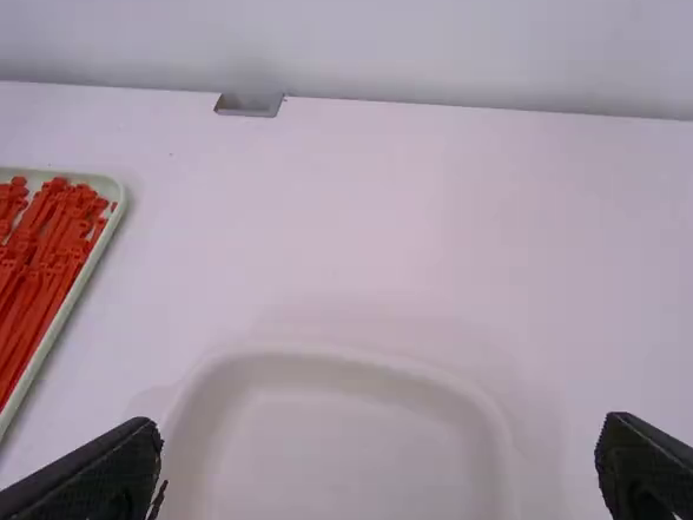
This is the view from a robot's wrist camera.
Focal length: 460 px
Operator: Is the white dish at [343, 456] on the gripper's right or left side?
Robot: left
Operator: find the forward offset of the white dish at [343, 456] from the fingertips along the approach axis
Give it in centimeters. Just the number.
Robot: 12.8
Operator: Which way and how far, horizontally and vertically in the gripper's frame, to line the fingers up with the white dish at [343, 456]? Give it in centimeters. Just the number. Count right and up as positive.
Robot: -2.2, -14.5
